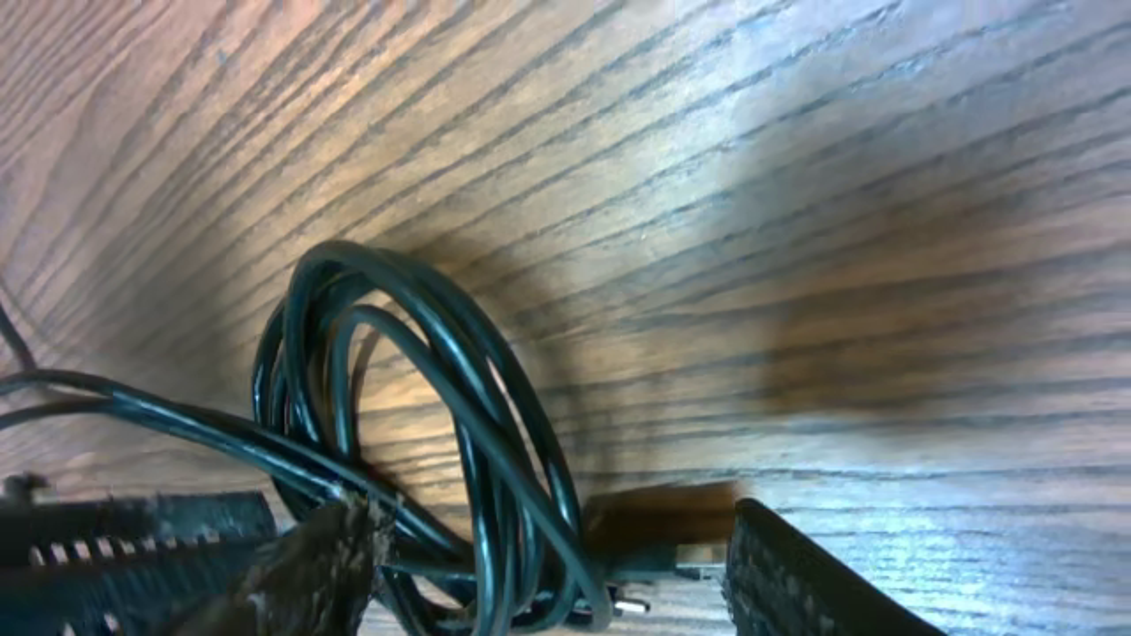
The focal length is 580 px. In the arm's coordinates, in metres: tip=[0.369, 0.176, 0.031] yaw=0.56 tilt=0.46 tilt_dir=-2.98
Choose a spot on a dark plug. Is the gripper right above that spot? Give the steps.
Dark plug: at (681, 560)
Where the gripper would land: (634, 427)
Error right in the image ≈ 0.013 m
Error up in the image ≈ -0.030 m
Image right, in the arm's axes = (cos(yaw), sin(yaw)) = (cos(0.56), sin(0.56)) = (0.847, 0.531)
Image up, in the arm's axes = (-sin(yaw), cos(yaw)) = (-0.531, 0.847)
Move = error right × image right + error up × image up = 0.013 × (0.847, 0.531) + (-0.030) × (-0.531, 0.847) = (0.027, -0.019) m
Goal = tip + move = (0.369, 0.176) + (0.027, -0.019) = (0.396, 0.157) m
Length of the move = √(0.027² + (-0.019)²) = 0.033 m
Lined up (within 0.02 m)? 0.033 ≥ 0.02, so no
